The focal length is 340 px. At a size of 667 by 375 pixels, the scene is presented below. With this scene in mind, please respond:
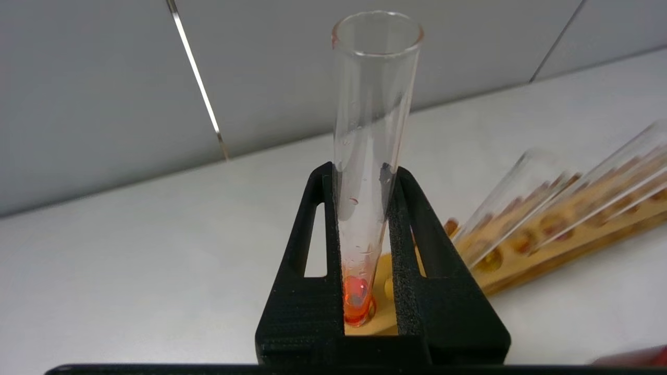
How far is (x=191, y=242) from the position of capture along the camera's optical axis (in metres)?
0.320

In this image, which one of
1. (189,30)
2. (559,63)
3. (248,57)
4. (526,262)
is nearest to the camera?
(526,262)

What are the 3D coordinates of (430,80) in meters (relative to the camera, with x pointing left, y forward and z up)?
(-0.118, 0.395, 0.122)

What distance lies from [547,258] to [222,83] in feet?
0.970

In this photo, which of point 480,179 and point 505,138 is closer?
point 480,179

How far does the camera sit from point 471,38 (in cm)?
36.6

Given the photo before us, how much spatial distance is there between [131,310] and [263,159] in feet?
0.625

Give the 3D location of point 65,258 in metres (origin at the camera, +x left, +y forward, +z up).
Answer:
(0.247, 0.311, -0.069)

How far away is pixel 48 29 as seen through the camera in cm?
22.8

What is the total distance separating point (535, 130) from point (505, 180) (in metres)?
0.096

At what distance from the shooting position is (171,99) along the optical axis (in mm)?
304

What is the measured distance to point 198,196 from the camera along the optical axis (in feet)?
1.145

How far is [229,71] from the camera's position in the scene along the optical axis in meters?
0.303

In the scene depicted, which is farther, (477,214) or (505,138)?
(505,138)

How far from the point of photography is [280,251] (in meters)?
0.316

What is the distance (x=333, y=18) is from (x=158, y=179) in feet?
0.801

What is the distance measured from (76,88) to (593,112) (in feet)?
1.842

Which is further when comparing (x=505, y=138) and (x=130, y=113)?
(x=505, y=138)

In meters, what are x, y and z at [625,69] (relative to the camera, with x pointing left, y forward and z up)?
(-0.422, 0.476, 0.165)

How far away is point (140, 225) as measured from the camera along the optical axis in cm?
33.0

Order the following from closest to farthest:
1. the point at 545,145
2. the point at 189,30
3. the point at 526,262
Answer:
the point at 526,262 < the point at 189,30 < the point at 545,145

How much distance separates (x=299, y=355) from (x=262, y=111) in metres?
0.310

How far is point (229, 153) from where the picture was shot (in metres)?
0.379
